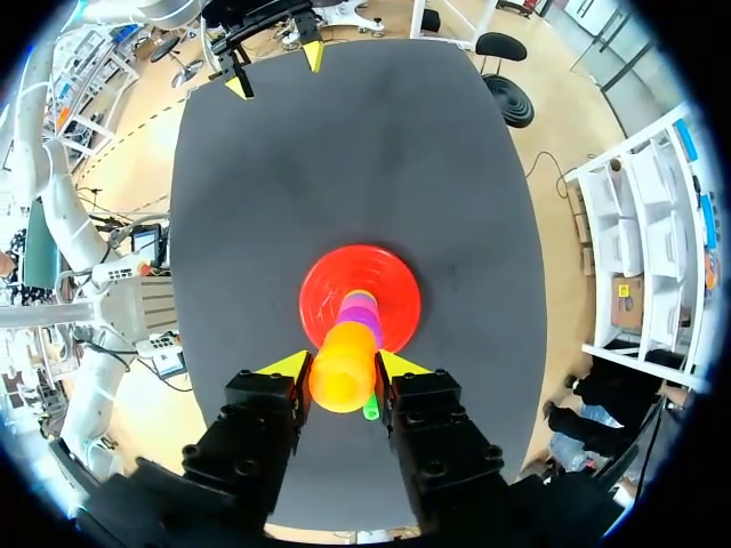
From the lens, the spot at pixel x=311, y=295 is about 327 mm away.
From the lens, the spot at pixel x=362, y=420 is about 334 mm away.
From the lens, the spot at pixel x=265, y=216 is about 360 mm away.
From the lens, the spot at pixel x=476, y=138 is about 332 mm away.
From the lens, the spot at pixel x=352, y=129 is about 353 mm away.
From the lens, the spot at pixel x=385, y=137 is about 348 mm away.
